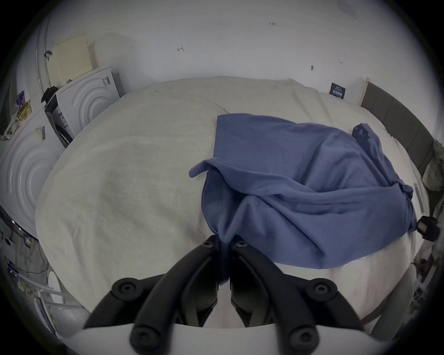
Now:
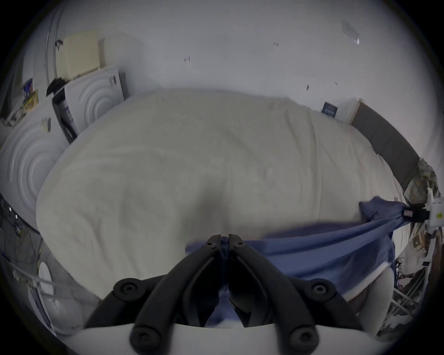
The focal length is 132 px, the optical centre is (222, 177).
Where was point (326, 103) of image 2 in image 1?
[333, 84]
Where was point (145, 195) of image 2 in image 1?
[123, 196]
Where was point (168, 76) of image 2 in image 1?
[163, 69]
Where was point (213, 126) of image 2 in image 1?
[209, 107]
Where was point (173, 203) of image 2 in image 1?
[153, 205]
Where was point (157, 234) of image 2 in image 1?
[134, 247]
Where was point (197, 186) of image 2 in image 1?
[186, 180]
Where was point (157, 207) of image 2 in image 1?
[134, 211]
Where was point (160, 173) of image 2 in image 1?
[142, 166]
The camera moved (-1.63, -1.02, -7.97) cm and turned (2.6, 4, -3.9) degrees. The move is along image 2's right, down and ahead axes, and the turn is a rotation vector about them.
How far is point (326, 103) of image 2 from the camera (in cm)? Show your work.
In image 1: (333, 84)
Lens distortion: too large to triangulate
Estimated depth ~ 82.6 cm
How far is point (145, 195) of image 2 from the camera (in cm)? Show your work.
In image 1: (123, 196)
Lens distortion: too large to triangulate
Estimated depth ~ 24.1 cm
